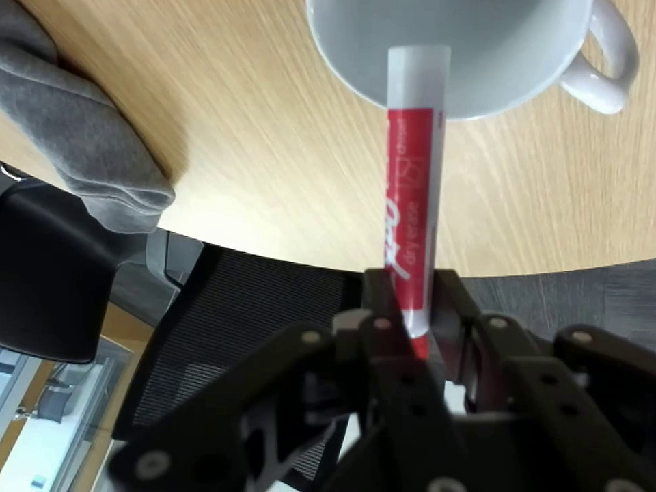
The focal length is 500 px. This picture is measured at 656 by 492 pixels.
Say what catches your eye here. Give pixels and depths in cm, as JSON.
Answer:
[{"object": "marker", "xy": [411, 199], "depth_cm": 14.7}, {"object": "mug", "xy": [492, 48], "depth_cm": 21.0}]

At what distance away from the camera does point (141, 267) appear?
2950 mm

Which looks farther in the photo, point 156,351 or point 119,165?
point 156,351

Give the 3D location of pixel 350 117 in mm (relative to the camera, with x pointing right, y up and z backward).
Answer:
(16, 91, -356)

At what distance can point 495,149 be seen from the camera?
349 millimetres

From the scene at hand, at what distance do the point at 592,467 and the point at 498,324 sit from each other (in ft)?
0.180

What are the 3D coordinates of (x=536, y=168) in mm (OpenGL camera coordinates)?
(146, 54, -356)

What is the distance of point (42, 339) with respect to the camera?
1313 millimetres

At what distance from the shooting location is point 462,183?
39.1 centimetres

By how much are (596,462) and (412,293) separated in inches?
3.37

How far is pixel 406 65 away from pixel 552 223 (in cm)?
31.8

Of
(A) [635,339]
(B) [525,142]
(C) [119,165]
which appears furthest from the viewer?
(A) [635,339]

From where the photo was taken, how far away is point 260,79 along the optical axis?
1.127 ft

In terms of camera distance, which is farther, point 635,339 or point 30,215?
point 635,339

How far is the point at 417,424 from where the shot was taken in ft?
0.279

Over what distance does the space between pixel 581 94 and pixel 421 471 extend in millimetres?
168

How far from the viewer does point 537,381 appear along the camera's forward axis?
3.84 inches

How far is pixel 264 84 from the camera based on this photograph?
0.347 m
